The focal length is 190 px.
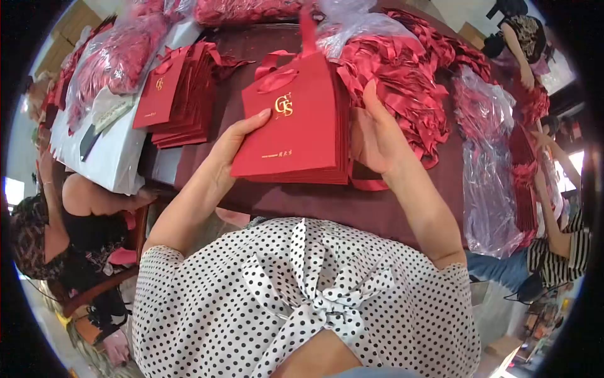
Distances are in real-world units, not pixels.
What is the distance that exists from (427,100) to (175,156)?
52.8 centimetres

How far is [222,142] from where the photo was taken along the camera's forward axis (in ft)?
0.768

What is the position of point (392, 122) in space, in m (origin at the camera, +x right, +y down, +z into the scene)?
(0.108, -0.078, 0.201)

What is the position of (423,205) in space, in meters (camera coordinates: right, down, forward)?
(0.162, 0.023, 0.218)

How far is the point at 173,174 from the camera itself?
0.335 m

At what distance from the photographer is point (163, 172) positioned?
0.333m

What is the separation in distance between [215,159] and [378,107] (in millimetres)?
216

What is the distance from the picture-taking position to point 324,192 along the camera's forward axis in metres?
0.337

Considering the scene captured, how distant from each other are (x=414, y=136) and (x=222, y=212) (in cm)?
92.2

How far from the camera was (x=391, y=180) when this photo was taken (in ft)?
0.807

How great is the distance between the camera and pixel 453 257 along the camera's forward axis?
0.760 feet

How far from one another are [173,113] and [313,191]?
0.298m

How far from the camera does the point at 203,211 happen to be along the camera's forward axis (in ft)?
0.877

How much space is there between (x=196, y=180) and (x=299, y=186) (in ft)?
0.572

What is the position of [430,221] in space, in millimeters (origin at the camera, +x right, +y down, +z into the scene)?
(177, 46, 221)

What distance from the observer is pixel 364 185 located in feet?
1.161

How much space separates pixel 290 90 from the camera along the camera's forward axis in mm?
212
